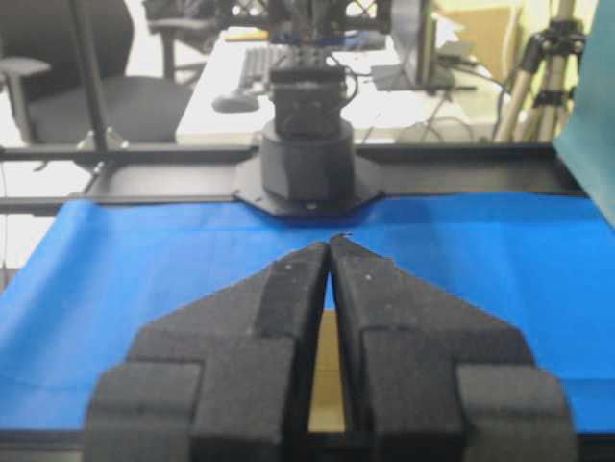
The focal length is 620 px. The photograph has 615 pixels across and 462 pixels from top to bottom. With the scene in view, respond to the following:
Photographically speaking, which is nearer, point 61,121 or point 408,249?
point 408,249

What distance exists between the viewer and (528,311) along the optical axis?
55.1 centimetres

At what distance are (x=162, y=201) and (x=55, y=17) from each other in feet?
3.948

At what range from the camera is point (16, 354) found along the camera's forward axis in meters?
0.528

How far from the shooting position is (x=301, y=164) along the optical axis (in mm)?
671

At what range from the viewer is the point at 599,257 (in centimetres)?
62.0

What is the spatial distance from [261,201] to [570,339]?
13.83 inches

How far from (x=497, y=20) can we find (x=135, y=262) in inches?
70.42

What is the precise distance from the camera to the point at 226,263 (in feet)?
2.103

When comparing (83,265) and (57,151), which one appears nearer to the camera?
(83,265)

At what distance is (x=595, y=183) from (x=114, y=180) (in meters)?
0.571

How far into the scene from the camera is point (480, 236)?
0.657 meters

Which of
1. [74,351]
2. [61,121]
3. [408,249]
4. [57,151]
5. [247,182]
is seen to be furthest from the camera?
[61,121]

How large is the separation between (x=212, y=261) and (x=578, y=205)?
1.363 ft

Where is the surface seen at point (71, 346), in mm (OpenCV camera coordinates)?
(-199, 92, 536)

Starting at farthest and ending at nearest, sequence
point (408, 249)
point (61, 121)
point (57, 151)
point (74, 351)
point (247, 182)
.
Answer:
point (61, 121) → point (57, 151) → point (247, 182) → point (408, 249) → point (74, 351)

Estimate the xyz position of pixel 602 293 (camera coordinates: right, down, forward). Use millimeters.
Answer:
(274, 49, 571)

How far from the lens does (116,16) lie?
1804 mm

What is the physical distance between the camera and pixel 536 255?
62.5cm

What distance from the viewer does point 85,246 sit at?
671 mm

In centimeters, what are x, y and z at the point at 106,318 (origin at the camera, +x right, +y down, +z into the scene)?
(-18.0, 7.1, 56.9)

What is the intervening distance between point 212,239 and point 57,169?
33.9 cm
